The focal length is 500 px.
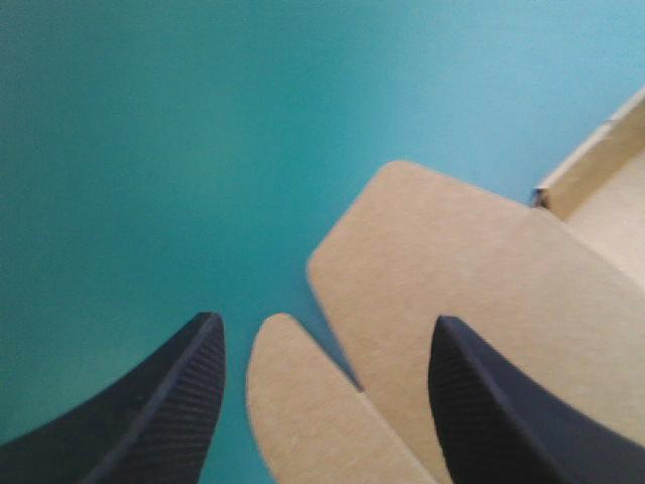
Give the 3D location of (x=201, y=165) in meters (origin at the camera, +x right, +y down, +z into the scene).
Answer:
(-0.122, -0.054, 0.508)

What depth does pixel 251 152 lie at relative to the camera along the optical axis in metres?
0.500

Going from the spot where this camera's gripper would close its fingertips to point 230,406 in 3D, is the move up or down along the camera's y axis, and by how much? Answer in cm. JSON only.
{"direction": "down", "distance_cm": 12.2}

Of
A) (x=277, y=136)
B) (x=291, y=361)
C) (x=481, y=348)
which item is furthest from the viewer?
(x=277, y=136)

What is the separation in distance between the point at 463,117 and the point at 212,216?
0.255 metres

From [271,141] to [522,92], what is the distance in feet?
0.790

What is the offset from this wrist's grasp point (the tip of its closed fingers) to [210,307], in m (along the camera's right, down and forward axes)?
(-0.101, 0.047, 0.325)

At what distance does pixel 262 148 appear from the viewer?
0.499 m

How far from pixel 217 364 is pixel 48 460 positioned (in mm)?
53

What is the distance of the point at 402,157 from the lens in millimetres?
462

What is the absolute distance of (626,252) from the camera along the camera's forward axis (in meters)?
0.388

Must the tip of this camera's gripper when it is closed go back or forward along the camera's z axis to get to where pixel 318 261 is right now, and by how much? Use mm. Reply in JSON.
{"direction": "forward", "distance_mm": 293}

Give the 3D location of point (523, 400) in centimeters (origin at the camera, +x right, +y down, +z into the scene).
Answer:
(3.3, 3.0, 8.3)

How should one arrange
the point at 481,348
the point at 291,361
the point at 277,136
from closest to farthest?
the point at 481,348 < the point at 291,361 < the point at 277,136

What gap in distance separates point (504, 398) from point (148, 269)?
43.7 centimetres

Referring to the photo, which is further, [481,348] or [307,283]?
[307,283]

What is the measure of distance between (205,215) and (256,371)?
16.0cm

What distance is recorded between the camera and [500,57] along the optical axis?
47.7cm

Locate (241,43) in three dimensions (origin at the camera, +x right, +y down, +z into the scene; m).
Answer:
(-0.089, -0.194, 0.556)

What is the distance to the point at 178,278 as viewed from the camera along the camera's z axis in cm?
46.4

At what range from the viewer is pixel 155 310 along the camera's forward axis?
457 millimetres

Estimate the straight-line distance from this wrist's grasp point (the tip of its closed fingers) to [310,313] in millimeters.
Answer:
308

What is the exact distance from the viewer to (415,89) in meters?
0.485

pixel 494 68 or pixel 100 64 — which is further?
pixel 100 64

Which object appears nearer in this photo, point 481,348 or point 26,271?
point 481,348

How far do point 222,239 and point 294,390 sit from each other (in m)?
0.157

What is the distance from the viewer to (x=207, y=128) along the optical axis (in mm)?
523
